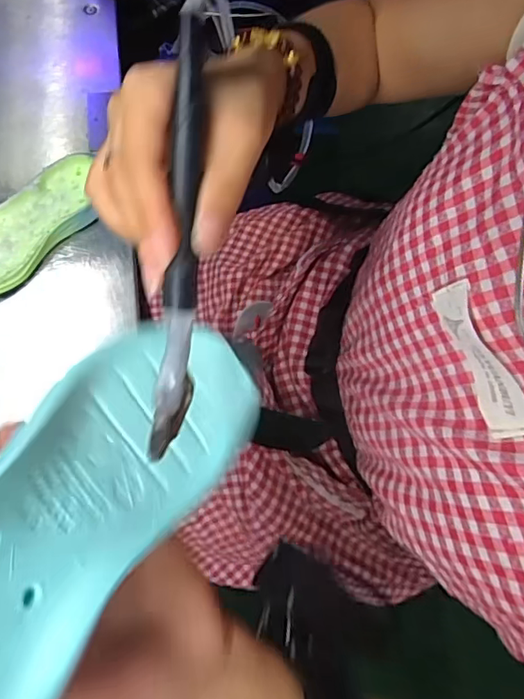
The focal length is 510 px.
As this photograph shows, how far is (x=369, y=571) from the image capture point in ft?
1.850

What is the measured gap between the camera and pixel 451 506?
0.288 metres

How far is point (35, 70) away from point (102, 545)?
1.931ft

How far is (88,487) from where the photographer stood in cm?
22.9

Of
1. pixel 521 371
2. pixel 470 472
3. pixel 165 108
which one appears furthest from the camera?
pixel 470 472

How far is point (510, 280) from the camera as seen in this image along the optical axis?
22.9 centimetres

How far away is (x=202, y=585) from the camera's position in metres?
0.280

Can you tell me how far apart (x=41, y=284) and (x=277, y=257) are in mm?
265

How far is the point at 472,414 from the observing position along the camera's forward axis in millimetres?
268

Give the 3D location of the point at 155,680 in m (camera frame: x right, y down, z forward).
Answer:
(-0.047, 0.123, 0.250)

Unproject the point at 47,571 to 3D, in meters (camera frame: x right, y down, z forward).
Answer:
(-0.080, 0.075, 0.208)

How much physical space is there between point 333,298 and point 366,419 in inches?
4.64

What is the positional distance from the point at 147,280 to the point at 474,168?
16.5 centimetres

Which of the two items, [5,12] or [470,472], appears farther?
[5,12]

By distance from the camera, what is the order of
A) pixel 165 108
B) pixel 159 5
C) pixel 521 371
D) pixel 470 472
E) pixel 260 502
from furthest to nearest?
pixel 159 5
pixel 260 502
pixel 470 472
pixel 521 371
pixel 165 108

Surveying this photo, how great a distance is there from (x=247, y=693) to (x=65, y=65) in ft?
2.054

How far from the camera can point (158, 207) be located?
0.597 ft

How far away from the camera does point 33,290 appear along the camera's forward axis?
542mm

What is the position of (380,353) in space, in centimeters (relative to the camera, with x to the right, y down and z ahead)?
(6.8, -0.5, 33.6)

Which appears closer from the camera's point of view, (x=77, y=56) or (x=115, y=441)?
(x=115, y=441)

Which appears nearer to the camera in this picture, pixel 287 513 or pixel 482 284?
pixel 482 284

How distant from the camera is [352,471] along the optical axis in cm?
45.2

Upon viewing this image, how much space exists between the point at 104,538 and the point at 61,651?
0.037 m
